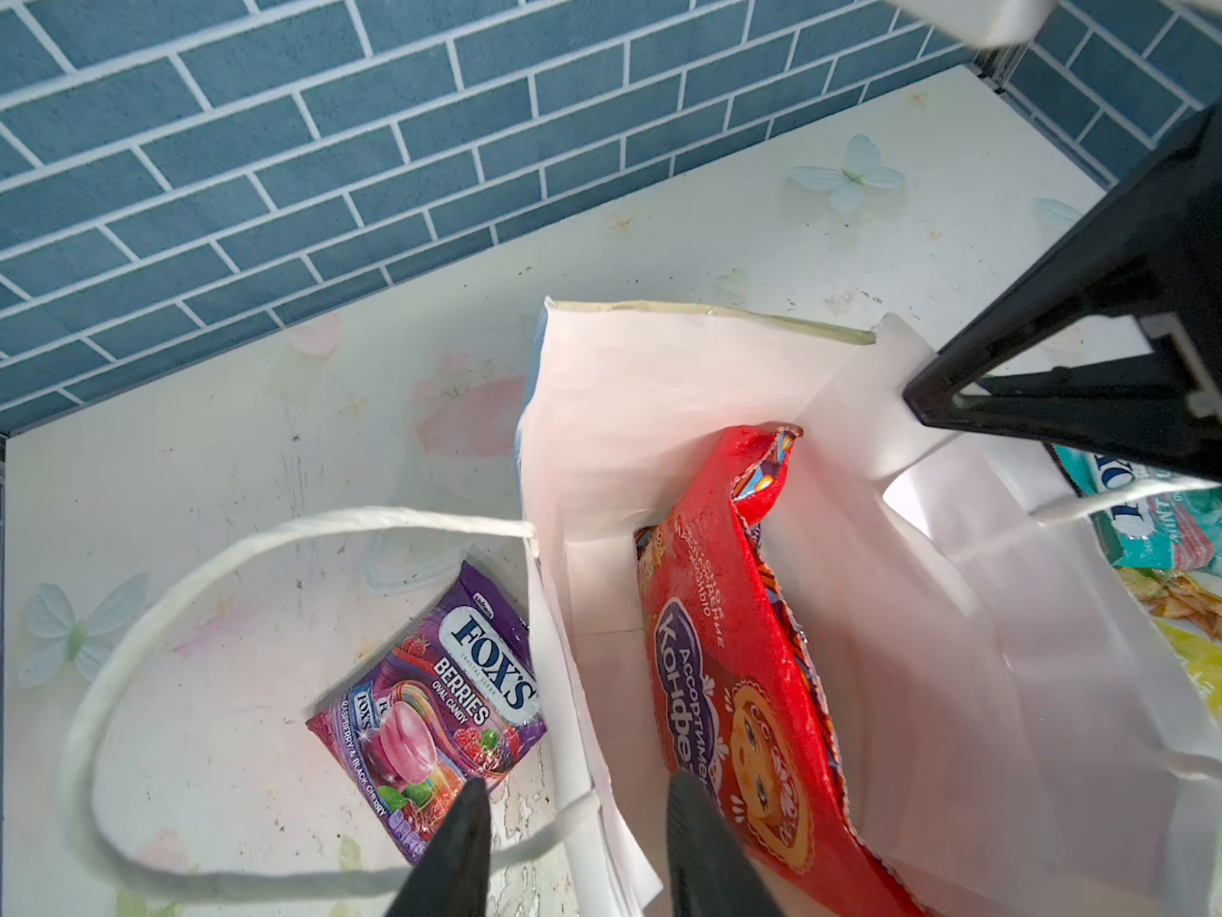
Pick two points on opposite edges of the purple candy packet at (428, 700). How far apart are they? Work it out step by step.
Physical size ≈ 12.2 cm
Endpoints: (382, 654), (505, 776)
Size in the image = sqrt((505 - 382)^2 + (776 - 654)^2) = 173 px
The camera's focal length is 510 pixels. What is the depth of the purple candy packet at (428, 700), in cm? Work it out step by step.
Distance = focal length * physical size / size in the image = 510 * 12.2 / 173 = 36.0 cm
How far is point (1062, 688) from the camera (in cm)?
16.9
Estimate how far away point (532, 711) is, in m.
0.361
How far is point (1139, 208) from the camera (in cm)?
9.7
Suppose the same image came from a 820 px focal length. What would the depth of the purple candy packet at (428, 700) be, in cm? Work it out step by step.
Distance = focal length * physical size / size in the image = 820 * 12.2 / 173 = 57.8 cm
